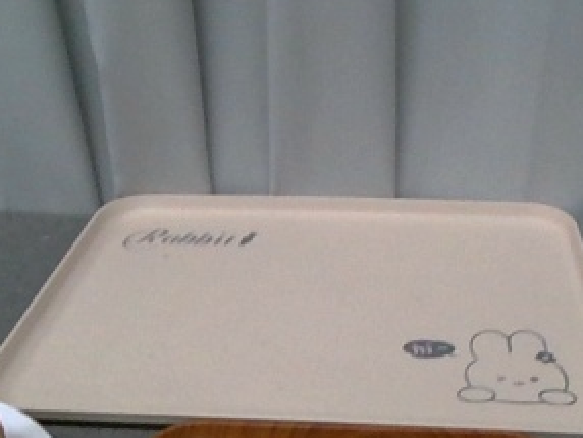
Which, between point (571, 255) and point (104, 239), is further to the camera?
point (104, 239)

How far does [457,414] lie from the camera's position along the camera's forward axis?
0.45 meters

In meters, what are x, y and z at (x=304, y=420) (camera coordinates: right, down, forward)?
(0.008, 0.113, 0.449)

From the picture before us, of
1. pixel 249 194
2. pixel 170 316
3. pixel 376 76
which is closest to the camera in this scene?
pixel 170 316

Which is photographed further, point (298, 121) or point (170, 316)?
point (298, 121)

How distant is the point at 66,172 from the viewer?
0.68 metres

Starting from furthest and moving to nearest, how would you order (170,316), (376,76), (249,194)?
(249,194) > (376,76) > (170,316)

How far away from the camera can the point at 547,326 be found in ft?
1.70

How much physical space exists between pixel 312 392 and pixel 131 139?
27.7cm

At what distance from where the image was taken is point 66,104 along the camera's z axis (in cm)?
65.5

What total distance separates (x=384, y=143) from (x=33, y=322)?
0.939 feet

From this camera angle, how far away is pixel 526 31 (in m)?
0.57

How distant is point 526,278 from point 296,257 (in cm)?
16.8

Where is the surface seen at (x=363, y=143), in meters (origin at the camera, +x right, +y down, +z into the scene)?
(0.056, -0.057, 0.630)

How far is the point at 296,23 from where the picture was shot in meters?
0.58

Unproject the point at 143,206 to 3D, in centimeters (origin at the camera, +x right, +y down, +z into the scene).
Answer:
(-12.0, -0.9, 67.5)

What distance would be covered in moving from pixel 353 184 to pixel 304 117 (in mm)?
69

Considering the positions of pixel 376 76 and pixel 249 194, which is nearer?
pixel 376 76

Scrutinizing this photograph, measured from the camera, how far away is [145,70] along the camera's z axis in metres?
0.62

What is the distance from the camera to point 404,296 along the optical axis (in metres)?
0.56

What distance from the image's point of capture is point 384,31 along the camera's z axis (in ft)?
1.92

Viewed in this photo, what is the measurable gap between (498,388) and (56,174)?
40.4 cm

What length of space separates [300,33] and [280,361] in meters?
0.23
